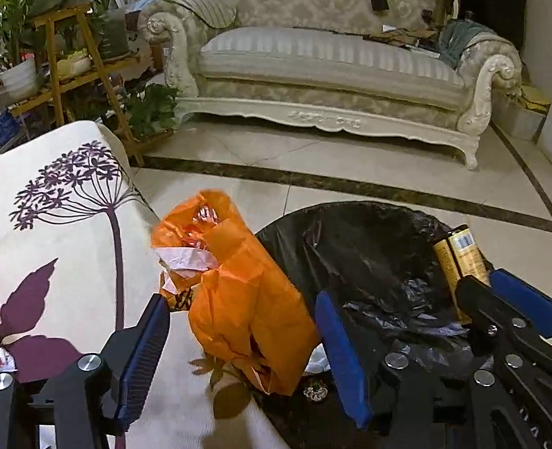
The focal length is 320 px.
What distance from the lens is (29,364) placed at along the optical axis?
0.384 feet

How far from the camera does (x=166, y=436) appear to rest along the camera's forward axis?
10.6 cm

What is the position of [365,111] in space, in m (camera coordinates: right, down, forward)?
(0.427, -0.521, 1.375)

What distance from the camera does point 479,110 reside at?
1229 millimetres

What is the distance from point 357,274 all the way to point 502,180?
1.63m

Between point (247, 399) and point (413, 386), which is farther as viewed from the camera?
point (247, 399)

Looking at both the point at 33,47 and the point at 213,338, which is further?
the point at 33,47

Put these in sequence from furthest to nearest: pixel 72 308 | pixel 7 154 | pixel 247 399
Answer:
pixel 7 154
pixel 72 308
pixel 247 399

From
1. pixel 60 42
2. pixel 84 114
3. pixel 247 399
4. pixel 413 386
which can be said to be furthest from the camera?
pixel 84 114

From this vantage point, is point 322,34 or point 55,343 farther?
point 322,34

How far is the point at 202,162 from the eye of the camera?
53.26 inches

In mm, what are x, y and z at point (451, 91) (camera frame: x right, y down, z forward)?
(811, -591, 1189)

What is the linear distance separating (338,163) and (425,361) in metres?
1.21

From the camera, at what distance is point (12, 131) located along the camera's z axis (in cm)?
97.6

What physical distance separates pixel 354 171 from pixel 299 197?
0.32m

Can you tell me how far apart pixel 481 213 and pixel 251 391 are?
1427 mm

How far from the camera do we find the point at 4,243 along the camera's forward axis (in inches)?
6.86

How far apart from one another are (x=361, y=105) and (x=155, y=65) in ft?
6.16

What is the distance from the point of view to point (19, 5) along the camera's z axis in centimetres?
59.4

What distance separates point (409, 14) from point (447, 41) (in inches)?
14.28

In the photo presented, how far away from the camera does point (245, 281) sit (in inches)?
3.88

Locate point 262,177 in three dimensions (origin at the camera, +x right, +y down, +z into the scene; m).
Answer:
(-0.055, -0.191, 1.289)

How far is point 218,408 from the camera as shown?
0.385ft
